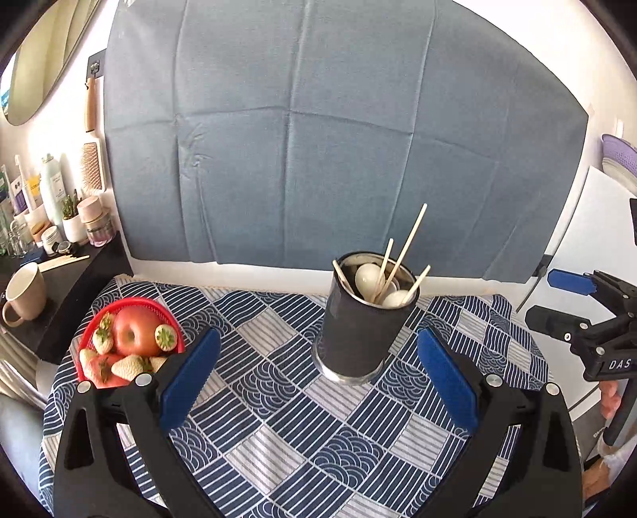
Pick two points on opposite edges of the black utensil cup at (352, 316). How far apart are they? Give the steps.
Actual size ~ 9.5 cm
Opposite edges: (325, 309), (400, 330)
Size in pixels = sqrt((400 - 325)**2 + (330 - 309)**2) = 78 px
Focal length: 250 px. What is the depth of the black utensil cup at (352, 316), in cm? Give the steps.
Distance from the camera = focal length * actual size / size in pixels = 250 * 9.5 / 78 = 30.4 cm
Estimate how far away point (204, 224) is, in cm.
43.5
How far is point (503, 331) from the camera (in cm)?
42.7
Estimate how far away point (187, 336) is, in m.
0.344
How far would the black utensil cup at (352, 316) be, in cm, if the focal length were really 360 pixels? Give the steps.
Distance from the camera = focal length * actual size / size in pixels = 360 * 9.5 / 78 = 43.8 cm
